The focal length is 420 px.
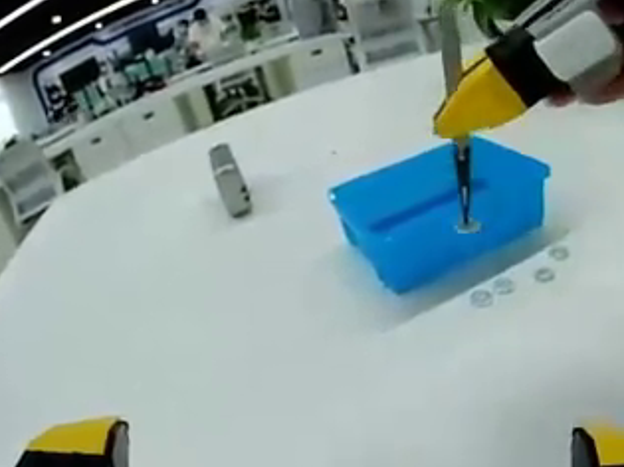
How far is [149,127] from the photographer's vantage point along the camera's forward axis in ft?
8.276

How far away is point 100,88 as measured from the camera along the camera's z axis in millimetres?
4806

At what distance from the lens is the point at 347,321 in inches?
12.13

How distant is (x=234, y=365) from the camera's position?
303mm

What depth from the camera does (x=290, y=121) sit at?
2.788 ft

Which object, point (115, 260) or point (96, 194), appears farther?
point (96, 194)

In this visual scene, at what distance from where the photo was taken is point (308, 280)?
368mm

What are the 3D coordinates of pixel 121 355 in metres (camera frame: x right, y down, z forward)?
(-0.180, 0.113, 0.352)

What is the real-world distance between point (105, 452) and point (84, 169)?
2.882m

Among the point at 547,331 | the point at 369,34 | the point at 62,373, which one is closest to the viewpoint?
the point at 547,331

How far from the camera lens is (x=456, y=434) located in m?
0.202

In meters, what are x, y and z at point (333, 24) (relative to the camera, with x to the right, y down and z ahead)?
(0.152, -1.746, 3.187)

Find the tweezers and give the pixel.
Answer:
[460, 177]

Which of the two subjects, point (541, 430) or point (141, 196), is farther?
point (141, 196)

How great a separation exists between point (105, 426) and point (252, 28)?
18.169 feet

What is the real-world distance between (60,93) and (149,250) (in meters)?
5.604

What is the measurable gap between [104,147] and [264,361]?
2.653 metres

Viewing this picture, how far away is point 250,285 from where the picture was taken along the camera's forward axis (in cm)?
38.7
